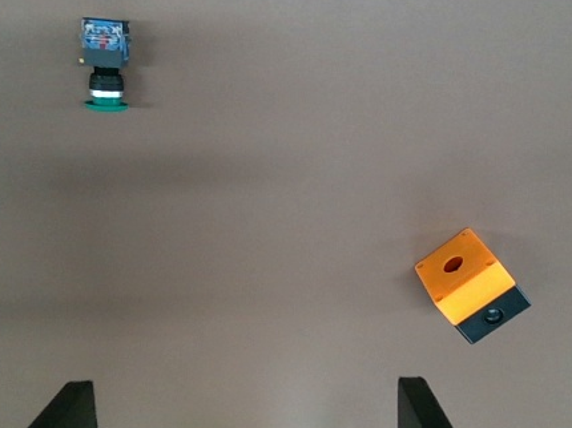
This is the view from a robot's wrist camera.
Query: left or right of the jaws: the orange-capped switch
Result: Right.
